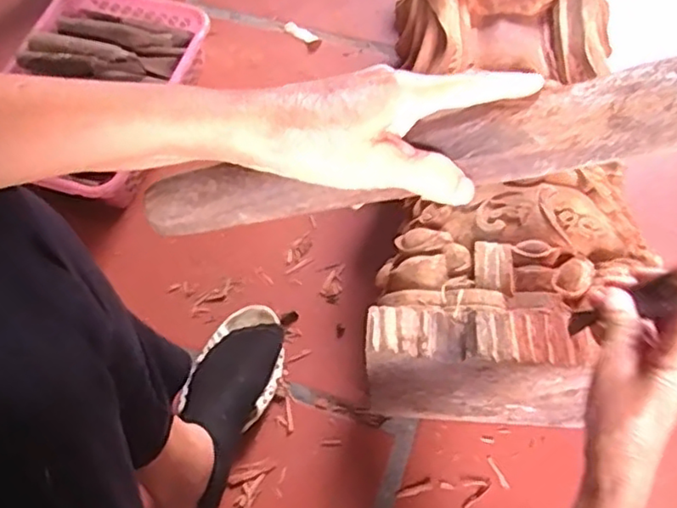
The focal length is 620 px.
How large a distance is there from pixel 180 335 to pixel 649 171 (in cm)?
63.0

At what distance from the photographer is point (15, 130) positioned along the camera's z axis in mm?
286

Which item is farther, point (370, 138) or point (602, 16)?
point (602, 16)

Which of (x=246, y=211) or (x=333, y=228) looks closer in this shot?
(x=246, y=211)

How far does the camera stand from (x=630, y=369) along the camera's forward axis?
37.5 cm

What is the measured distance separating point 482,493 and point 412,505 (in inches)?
2.93

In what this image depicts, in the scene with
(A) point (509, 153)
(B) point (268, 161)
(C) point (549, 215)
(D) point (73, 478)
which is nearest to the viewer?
(B) point (268, 161)

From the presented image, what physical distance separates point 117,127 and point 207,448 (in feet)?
1.269

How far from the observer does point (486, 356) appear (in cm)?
49.0

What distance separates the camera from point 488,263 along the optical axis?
21.07 inches

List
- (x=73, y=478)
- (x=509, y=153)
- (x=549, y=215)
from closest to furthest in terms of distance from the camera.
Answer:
(x=509, y=153) < (x=73, y=478) < (x=549, y=215)

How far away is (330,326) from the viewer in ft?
2.445

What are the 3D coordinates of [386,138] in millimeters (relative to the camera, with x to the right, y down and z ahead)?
(24, -58, 312)

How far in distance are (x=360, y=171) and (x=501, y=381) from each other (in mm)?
296

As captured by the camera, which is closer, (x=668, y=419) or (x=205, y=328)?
(x=668, y=419)

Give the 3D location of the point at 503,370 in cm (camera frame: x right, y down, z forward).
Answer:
(13.6, 9.6, 51.0)

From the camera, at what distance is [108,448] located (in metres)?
0.388

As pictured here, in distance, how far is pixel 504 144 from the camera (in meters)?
0.336

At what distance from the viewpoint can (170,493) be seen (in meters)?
0.580

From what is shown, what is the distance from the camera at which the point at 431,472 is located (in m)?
0.662

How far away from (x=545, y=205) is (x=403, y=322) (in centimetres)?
17.4

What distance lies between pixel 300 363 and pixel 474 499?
240mm

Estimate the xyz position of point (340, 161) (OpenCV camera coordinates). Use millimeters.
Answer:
(1, -45, 307)
